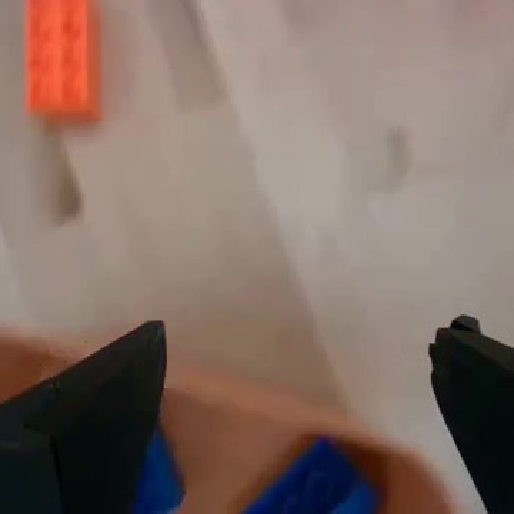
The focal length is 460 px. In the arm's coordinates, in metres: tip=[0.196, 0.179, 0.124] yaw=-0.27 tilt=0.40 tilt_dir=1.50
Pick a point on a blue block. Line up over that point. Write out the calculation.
Blue block: pixel (321, 486)
Going straight down, the gripper lands at: (290, 302)
Offset right in the picture ≈ 0.014 m
Offset up in the picture ≈ -0.081 m
Picture right, in the arm's axes = (cos(yaw), sin(yaw)) = (cos(-0.27), sin(-0.27)) = (0.964, -0.267)
Picture up, in the arm's axes = (-sin(yaw), cos(yaw)) = (0.267, 0.964)
Move = offset right * picture right + offset up * picture up = 0.014 * (0.964, -0.267) + (-0.081) * (0.267, 0.964) = (-0.008, -0.082) m
Goal = tip + move = (0.196, 0.179) + (-0.008, -0.082) = (0.188, 0.097) m
Length of the move = sqrt((-0.008)^2 + (-0.082)^2) = 0.082 m
Lined up already (within 0.02 m)? 0.082 >= 0.02, so no
